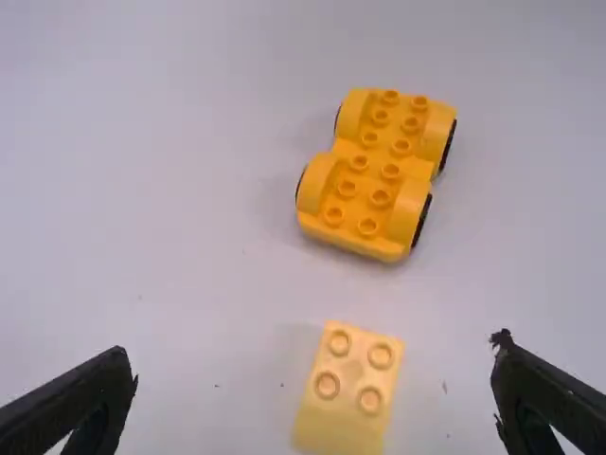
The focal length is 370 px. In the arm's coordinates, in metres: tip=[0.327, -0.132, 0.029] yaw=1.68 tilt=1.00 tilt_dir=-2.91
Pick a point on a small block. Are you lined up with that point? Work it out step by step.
Small block: at (352, 391)
Going straight down, the gripper lands at: (333, 387)
Offset right in the image ≈ 0.007 m
Offset up in the image ≈ -0.001 m
Image right, in the arm's axes = (cos(yaw), sin(yaw)) = (cos(1.68), sin(1.68)) = (-0.109, 0.994)
Image up, in the arm's axes = (-sin(yaw), cos(yaw)) = (-0.994, -0.109)
Move = offset right · image right + offset up · image up = 0.007 · (-0.109, 0.994) + (-0.001) · (-0.994, -0.109) = (0.000, 0.007) m
Goal = tip + move = (0.327, -0.132) + (0.000, 0.007) = (0.327, -0.125) m
Length of the move = √(0.000² + 0.007²) = 0.007 m
Lined up (within 0.02 m)? 0.007 < 0.02, so yes
